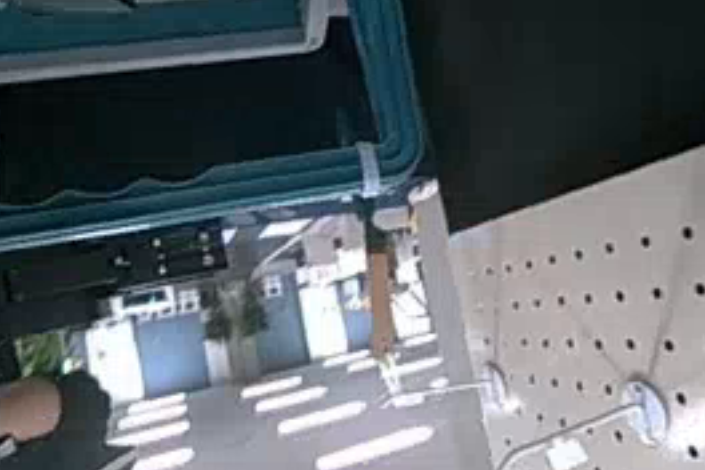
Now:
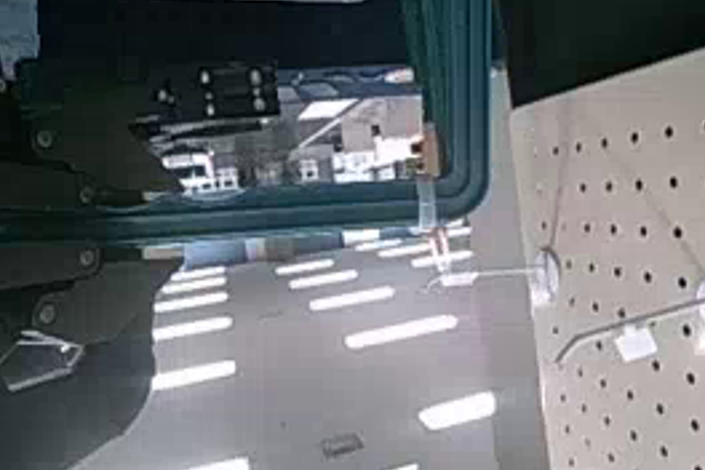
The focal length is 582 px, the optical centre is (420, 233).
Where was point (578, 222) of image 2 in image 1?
[516, 338]
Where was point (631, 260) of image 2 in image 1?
[564, 371]
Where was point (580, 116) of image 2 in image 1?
[506, 241]
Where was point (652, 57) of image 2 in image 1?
[560, 188]
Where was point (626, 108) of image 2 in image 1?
[542, 234]
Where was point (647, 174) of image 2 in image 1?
[567, 292]
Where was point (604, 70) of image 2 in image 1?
[523, 199]
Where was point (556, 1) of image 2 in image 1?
[478, 140]
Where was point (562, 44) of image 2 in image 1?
[486, 176]
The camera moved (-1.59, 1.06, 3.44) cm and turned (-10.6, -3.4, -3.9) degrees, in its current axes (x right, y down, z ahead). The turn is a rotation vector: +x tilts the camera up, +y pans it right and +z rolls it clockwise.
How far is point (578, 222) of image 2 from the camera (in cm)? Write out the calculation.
Match in image 1: (516, 338)
Lens distortion: small
With the camera's turn undone = (516, 338) rotated by (10.6, 3.4, 3.9) degrees = (546, 237)
Parallax in x = 546 - 578 = -32 px
Pixels from centre = 546 - 420 = 126 px
Depth = (focal length × move right - pixels from centre × move ahead) / parallax = (582 × (-1.59) - 126 × 3.44) / (-32) = (-925.38 - 433.44) / (-32) = -1358.82 / (-32) = 42.5 cm
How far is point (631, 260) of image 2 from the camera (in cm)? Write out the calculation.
Match in image 1: (564, 371)
Lens distortion: small
With the camera's turn undone = (564, 371) rotated by (10.6, 3.4, 3.9) degrees = (591, 273)
Parallax in x = 591 - 631 = -40 px
Pixels from centre = 591 - 420 = 171 px
Depth = (focal length × move right - pixels from centre × move ahead) / parallax = (582 × (-1.59) - 171 × 3.44) / (-40) = (-925.38 - 588.24) / (-40) = -1513.62 / (-40) = 37.8 cm
